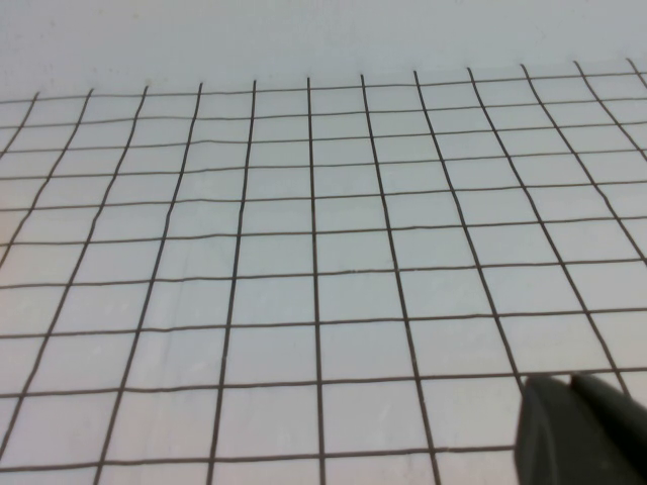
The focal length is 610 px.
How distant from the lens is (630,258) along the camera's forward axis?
1.348ft

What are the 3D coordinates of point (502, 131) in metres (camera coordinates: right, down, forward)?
(0.160, -0.100, 0.523)

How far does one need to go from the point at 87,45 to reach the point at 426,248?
1.167 feet

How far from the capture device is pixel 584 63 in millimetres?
611

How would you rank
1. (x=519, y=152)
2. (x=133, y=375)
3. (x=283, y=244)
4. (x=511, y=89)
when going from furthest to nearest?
(x=511, y=89), (x=519, y=152), (x=283, y=244), (x=133, y=375)

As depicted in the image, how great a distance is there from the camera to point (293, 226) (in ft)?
1.414

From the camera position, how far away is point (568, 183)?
470 mm

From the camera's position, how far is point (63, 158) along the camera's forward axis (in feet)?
1.634

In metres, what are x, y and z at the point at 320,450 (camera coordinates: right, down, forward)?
(0.003, 0.101, 0.309)

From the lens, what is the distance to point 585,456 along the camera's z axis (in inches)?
3.18

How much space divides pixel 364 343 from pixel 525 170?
219 millimetres

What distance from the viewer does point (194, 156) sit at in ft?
1.631

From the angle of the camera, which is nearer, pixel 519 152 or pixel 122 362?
pixel 122 362

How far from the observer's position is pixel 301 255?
0.410m

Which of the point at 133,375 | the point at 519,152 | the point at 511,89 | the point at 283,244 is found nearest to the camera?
the point at 133,375

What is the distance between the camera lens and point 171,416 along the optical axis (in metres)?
0.322

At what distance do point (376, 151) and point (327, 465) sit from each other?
27.6 centimetres

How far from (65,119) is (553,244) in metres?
0.417

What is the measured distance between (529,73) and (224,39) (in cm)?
29.2

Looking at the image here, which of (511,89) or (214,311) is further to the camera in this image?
(511,89)

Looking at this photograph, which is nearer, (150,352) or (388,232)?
(150,352)

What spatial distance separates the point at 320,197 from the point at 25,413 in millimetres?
240

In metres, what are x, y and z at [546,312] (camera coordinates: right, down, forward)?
(0.141, 0.039, 0.376)
